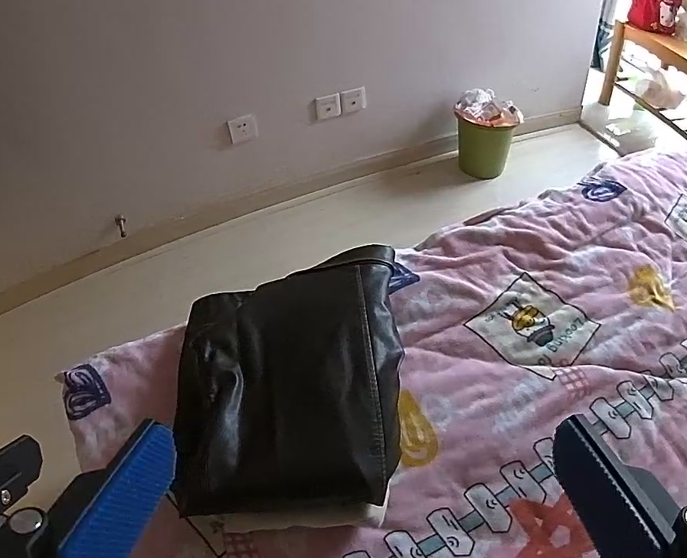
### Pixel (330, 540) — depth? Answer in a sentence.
Looking through the camera, pixel (330, 540) is about 533 mm away.

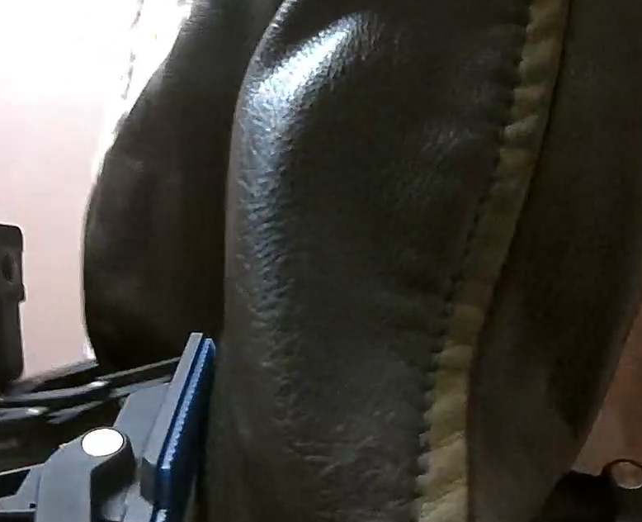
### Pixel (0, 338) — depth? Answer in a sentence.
Looking through the camera, pixel (0, 338) is about 222 mm away.

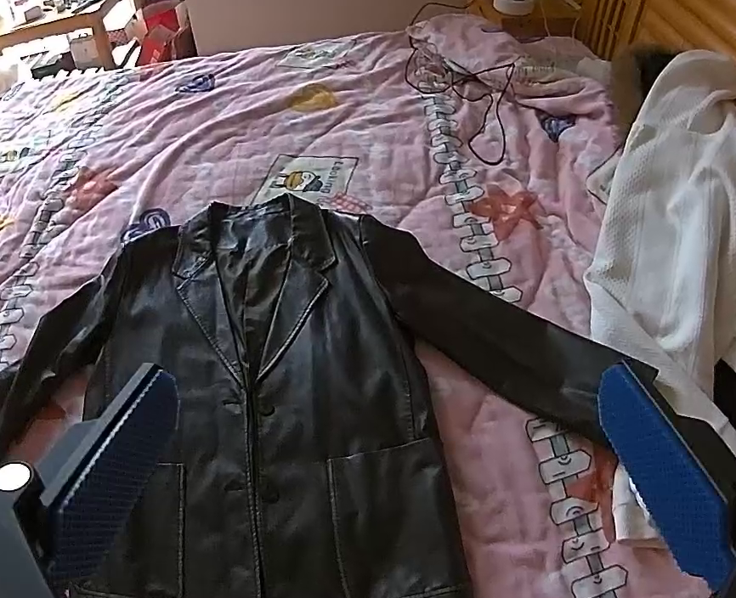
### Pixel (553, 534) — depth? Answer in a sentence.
Looking through the camera, pixel (553, 534) is about 590 mm away.

